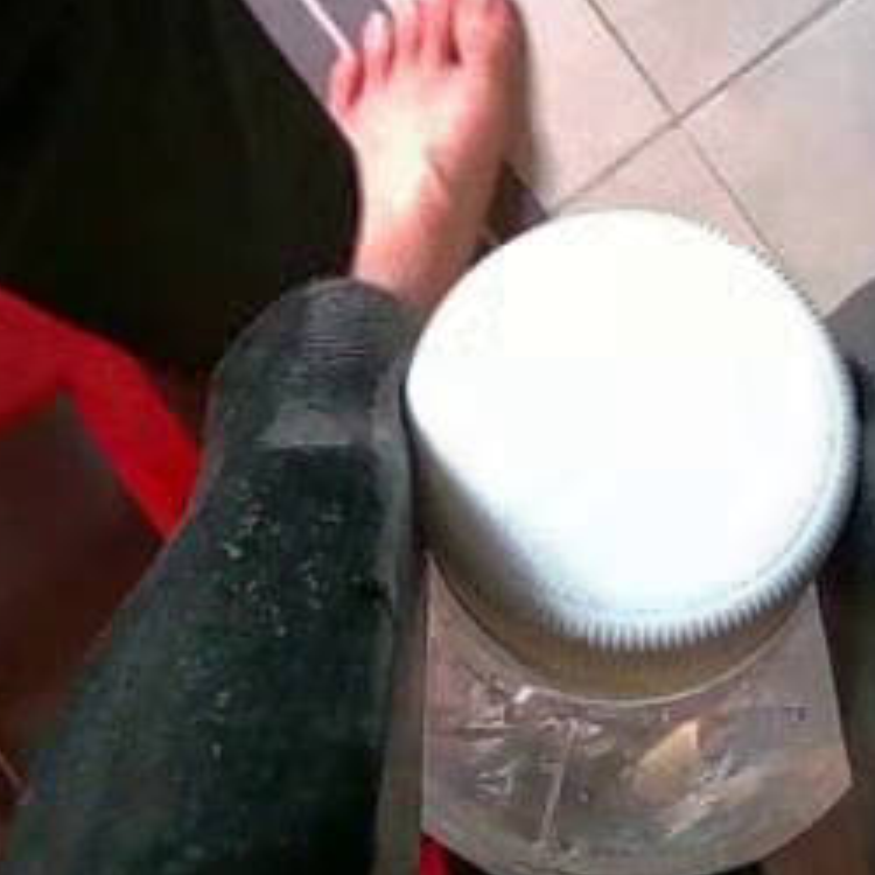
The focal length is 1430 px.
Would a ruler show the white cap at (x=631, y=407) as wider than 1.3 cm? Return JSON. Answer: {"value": true}
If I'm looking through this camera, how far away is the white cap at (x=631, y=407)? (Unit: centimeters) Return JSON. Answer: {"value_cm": 8.5}
